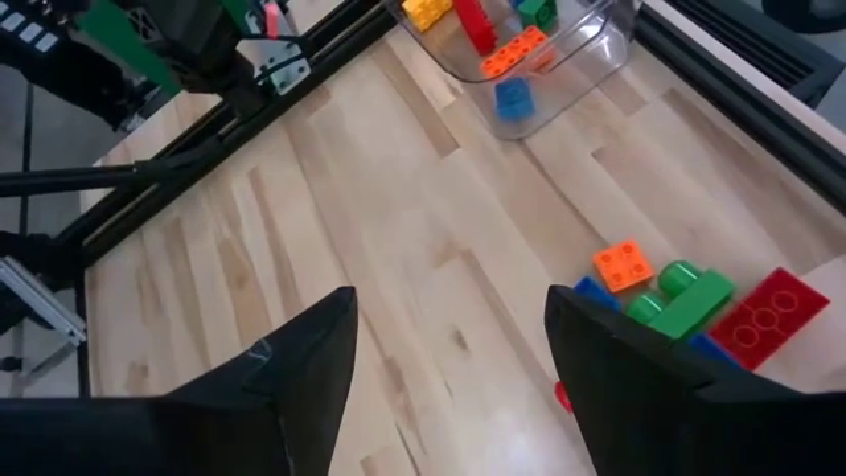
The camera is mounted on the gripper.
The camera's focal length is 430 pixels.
3 inches forward along the gripper axis — would that still leave it short of the red block seen at (x=783, y=303)?
Yes.
Tell me the distance from the camera to the green block seen at (x=697, y=303). Answer in inches.
10.9 inches.
Is the green block seen at (x=697, y=303) leftward or rightward of the gripper?
Right.
